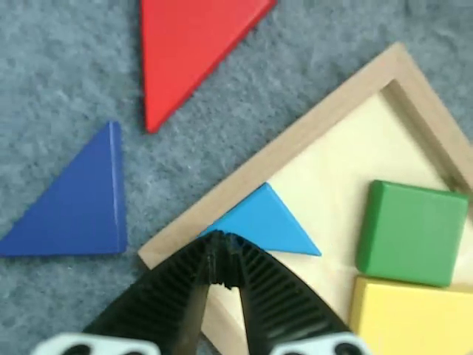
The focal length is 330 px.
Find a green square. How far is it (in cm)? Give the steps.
Pixel: (412, 225)
Endpoints: (363, 226), (459, 241)
Size in the image = sqrt((459 - 363)**2 + (241 - 226)**2) = 97 px
Actual size ~ 3.6 cm
Depth = focal length * actual size / size in the image = 330 * 3.6 / 97 = 12.2 cm
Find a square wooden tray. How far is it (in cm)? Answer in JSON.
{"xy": [383, 127], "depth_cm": 12.9}
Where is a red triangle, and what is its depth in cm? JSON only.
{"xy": [188, 35], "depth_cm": 11.6}
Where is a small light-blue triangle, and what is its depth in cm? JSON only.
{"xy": [261, 218], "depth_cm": 12.3}
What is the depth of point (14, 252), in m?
0.120
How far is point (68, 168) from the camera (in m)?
0.118
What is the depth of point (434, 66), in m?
0.130
